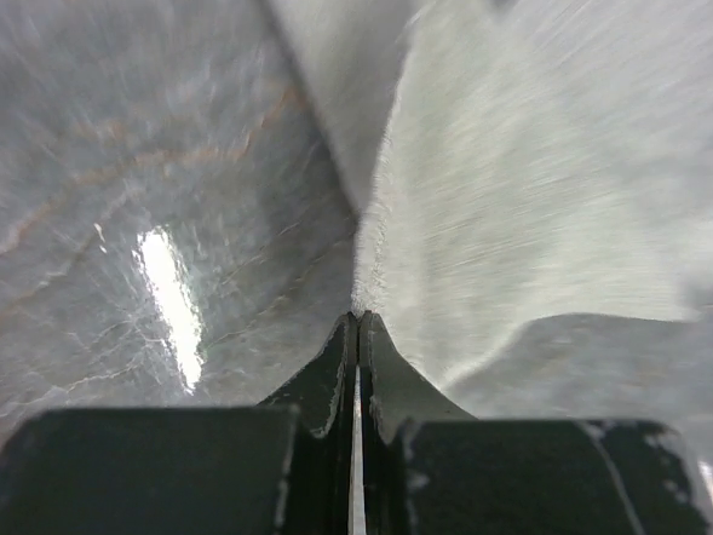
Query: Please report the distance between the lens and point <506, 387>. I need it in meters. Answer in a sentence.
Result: From where the picture was taken, point <506, 387> is about 0.259 meters away.
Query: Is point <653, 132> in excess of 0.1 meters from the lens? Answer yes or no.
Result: Yes.
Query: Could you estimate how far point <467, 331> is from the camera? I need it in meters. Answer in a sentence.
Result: From the lens, point <467, 331> is about 0.242 meters away.
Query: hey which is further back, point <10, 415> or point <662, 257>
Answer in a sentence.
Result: Seen from the camera, of point <10, 415> and point <662, 257> the further one is point <662, 257>.
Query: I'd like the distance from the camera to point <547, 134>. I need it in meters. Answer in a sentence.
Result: The estimated depth of point <547, 134> from the camera is 0.232 meters.
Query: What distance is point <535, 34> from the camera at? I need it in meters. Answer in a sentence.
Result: Point <535, 34> is at a depth of 0.228 meters.
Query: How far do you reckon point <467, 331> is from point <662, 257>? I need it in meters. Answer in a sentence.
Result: The vector from point <467, 331> to point <662, 257> has a length of 0.122 meters.
